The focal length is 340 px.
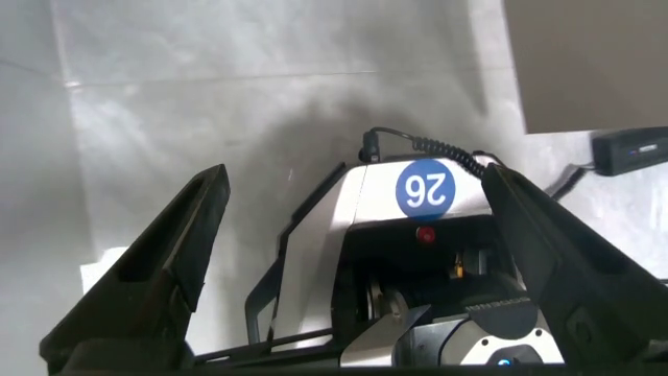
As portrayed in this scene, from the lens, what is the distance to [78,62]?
24.85 inches

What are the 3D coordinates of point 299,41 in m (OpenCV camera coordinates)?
(-0.068, -0.305, 0.683)

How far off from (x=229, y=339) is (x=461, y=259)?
21.03 inches

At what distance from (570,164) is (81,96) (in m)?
1.09

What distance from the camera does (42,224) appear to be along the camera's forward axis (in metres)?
0.55

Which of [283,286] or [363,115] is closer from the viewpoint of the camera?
[283,286]

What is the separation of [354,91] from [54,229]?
1.993 ft

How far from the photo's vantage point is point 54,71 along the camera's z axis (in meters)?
0.60

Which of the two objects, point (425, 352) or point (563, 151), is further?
point (563, 151)

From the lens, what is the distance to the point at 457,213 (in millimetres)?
521

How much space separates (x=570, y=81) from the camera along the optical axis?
0.52m

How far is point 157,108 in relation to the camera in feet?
2.19

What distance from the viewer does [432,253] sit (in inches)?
20.74

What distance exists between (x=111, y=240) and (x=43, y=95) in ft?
0.95

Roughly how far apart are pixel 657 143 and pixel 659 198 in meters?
0.17

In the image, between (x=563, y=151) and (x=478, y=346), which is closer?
(x=478, y=346)

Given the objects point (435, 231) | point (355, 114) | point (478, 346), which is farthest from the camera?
point (355, 114)

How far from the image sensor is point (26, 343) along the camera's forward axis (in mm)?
501

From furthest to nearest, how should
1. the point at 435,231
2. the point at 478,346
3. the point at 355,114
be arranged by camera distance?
the point at 355,114, the point at 435,231, the point at 478,346

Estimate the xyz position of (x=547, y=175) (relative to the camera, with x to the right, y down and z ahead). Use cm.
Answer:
(52.4, -4.1, 82.3)

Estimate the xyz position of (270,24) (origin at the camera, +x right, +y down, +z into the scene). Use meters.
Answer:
(-0.123, -0.333, 0.670)

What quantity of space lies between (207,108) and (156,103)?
0.10 meters

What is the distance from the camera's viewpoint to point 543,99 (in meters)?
0.58
